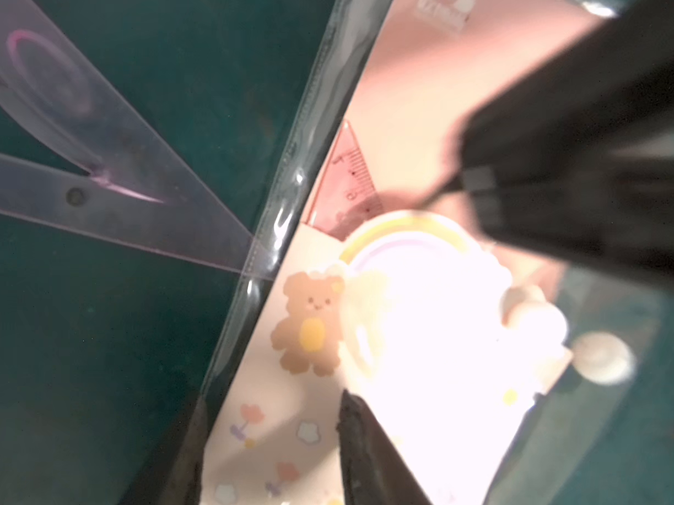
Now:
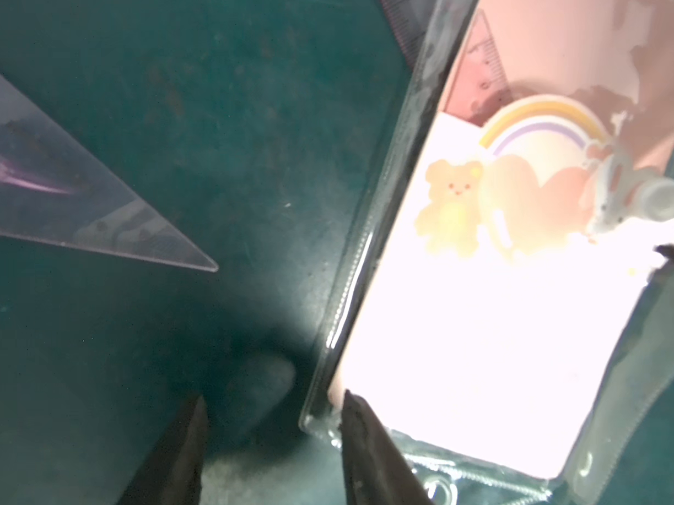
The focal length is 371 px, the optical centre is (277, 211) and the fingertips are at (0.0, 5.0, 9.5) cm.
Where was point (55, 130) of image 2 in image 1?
[159, 144]
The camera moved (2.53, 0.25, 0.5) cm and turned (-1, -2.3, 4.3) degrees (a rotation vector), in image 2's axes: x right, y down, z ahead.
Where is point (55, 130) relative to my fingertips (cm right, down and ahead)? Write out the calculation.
In image 1: (159, 144)
Lens distortion: small
With the camera's turn undone = (159, 144) rotated by (1, 2.3, -4.3) degrees = (170, 147)
Disparity in x = 170 - 55 = 115 px
Pixels from centre = 170 - 277 = -107 px
Depth = (focal length * move right - pixels from centre * move ahead) / disparity = (371 * 2.53 - (-107) * 0.5) / 115 = (938.63 - (-53.5)) / 115 = 992.13 / 115 = 8.6 cm
Right of the camera = (x - centre x) * depth / focal length = (55 - 277) * 8.6 / 371 = -5.1 cm
Down from the camera = (y - centre y) * depth / focal length = (130 - 211) * 8.6 / 371 = -1.9 cm
Offset = (right, down, depth) - fingertips = (-5.1, -1.9, 8.6) - (0.0, 5.0, 9.5) = (-5.1, -6.9, -0.9) cm
Between the fingers? no
